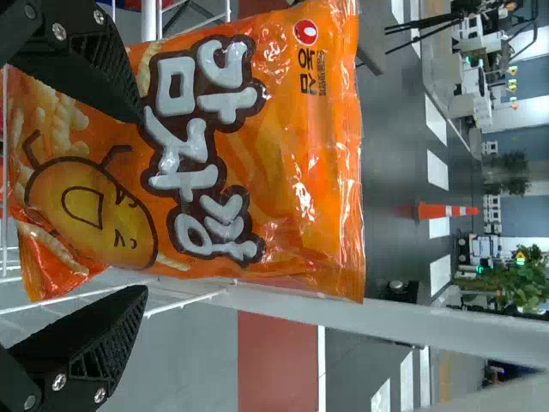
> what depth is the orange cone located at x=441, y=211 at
About 4480 mm.
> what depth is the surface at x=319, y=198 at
About 173 mm.
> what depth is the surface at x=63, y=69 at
About 118 mm.
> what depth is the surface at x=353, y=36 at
About 193 mm.
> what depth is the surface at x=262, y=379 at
About 1804 mm.
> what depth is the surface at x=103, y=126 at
About 180 mm.
